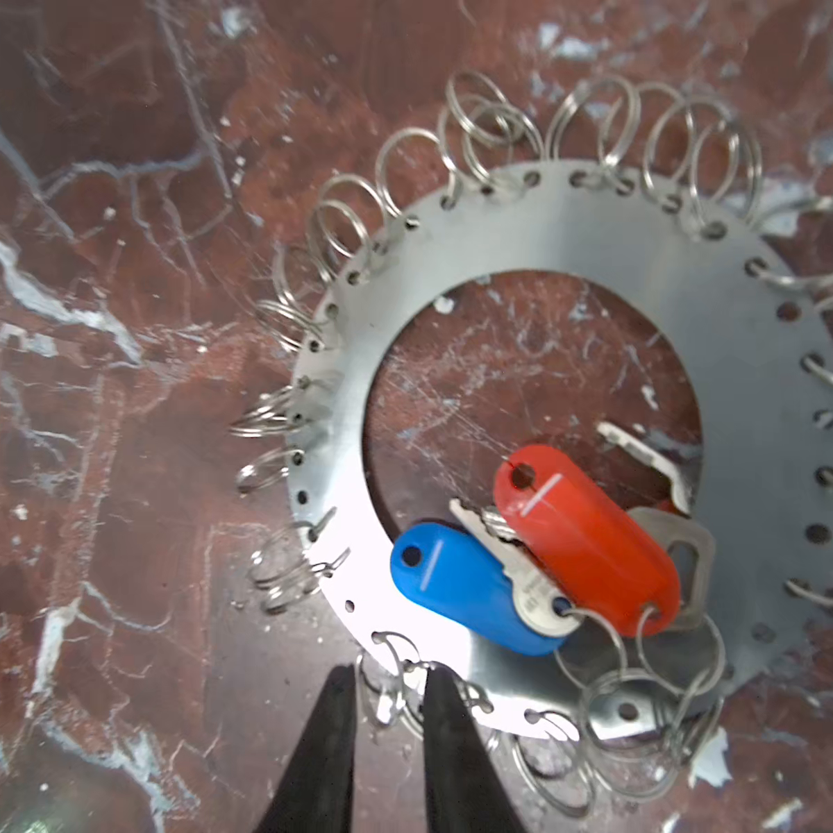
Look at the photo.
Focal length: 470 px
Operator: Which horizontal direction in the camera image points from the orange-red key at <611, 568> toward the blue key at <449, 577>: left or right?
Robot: Left
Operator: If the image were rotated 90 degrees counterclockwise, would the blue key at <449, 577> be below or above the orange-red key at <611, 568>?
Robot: Below
